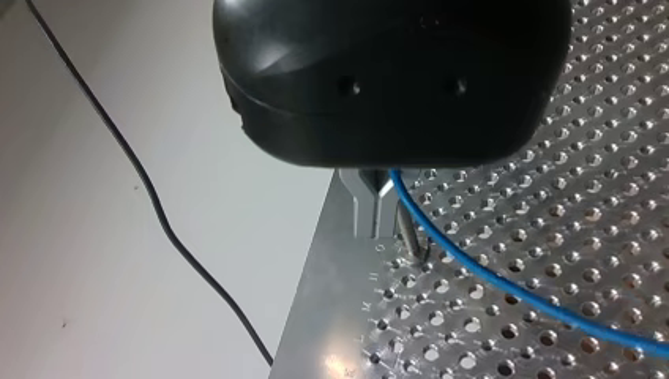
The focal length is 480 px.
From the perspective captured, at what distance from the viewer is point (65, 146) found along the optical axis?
5.039 feet

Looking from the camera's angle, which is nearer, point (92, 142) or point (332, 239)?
point (332, 239)

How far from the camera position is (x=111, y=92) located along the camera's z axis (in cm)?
160.3

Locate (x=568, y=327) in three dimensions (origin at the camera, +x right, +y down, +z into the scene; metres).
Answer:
(0.124, 0.067, 0.261)

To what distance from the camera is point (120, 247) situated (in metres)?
1.25

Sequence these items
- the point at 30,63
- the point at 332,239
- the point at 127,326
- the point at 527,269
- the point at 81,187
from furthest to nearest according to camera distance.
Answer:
the point at 30,63 > the point at 81,187 > the point at 127,326 > the point at 332,239 > the point at 527,269

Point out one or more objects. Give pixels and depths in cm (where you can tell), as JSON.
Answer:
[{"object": "thin post", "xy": [411, 237], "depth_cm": 28.3}, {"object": "blue cable", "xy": [513, 289]}]

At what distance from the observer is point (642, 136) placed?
30.6 cm

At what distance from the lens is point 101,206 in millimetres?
1353

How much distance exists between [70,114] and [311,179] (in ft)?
3.20

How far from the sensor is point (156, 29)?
173.5 centimetres

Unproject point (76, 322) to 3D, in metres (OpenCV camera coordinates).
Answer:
(-0.631, 0.284, 1.153)

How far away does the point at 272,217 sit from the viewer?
3.755 feet

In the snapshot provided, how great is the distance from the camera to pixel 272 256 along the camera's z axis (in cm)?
108.6

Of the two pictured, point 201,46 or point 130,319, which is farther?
point 201,46

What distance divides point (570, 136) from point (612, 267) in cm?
9.5

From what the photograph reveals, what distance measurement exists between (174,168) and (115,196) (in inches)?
7.53

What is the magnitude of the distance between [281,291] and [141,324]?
34.7 cm
